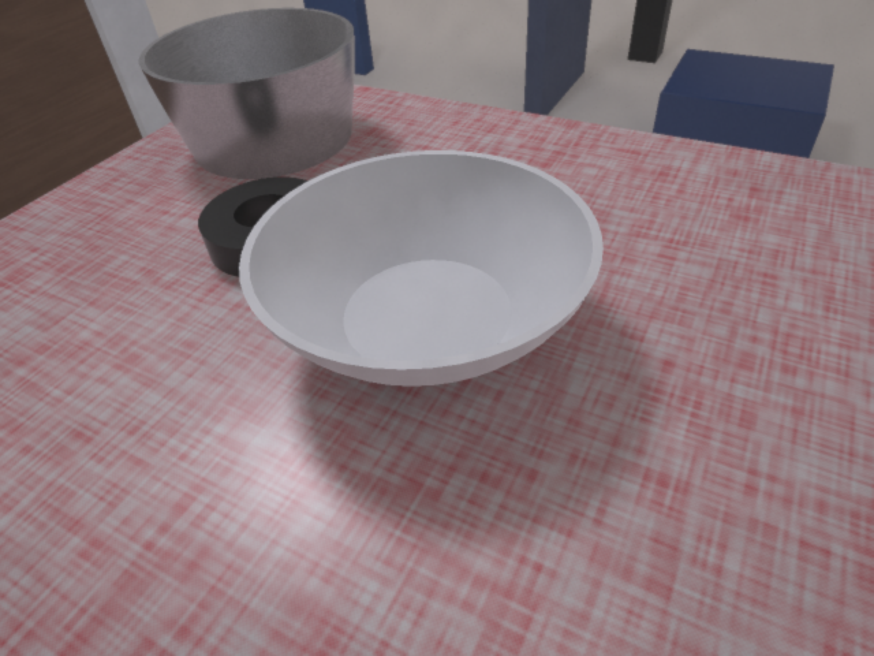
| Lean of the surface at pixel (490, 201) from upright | 36 deg |
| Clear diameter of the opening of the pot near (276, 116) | 127 millimetres |
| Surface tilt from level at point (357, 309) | 0 deg |
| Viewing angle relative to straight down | 46 deg |
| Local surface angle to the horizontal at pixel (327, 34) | 81 deg |
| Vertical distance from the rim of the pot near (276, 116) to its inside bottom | 58 millimetres |
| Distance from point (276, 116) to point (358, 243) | 117 millimetres |
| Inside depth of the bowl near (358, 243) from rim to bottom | 41 millimetres |
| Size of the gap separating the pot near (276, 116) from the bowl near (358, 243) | 90 millimetres |
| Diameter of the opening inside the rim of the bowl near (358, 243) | 137 millimetres |
